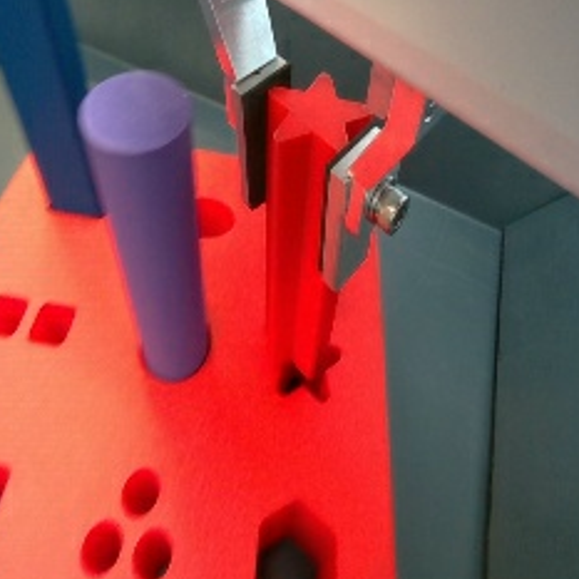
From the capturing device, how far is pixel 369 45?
7.7cm

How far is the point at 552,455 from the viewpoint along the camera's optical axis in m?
0.211

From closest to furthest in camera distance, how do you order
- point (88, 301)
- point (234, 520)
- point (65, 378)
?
point (234, 520) → point (65, 378) → point (88, 301)

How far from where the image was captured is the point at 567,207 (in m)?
0.297

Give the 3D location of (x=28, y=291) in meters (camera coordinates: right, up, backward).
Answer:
(-0.136, -0.001, -0.199)

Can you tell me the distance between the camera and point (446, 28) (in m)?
0.065

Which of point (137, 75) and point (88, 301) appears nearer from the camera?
point (137, 75)

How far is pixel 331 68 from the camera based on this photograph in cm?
33.4

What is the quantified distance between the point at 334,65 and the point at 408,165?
9.1 centimetres

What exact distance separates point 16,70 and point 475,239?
1.074 ft

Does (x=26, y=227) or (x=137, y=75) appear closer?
(x=137, y=75)

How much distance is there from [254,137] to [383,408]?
0.116 m

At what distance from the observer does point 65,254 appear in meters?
0.214

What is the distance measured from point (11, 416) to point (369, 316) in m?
0.178

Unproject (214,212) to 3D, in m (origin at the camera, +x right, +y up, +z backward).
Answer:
(-0.048, 0.038, -0.252)

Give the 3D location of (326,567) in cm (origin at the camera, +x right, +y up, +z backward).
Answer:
(1.7, -9.4, -17.1)

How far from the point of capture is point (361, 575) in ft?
0.507

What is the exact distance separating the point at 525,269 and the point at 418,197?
97mm

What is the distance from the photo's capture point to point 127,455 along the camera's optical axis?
0.166 metres

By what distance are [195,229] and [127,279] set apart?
0.030 meters

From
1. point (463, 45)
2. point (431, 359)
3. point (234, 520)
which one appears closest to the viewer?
point (463, 45)

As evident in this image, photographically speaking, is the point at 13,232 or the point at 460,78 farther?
the point at 13,232

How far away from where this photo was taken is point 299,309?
17.5 centimetres
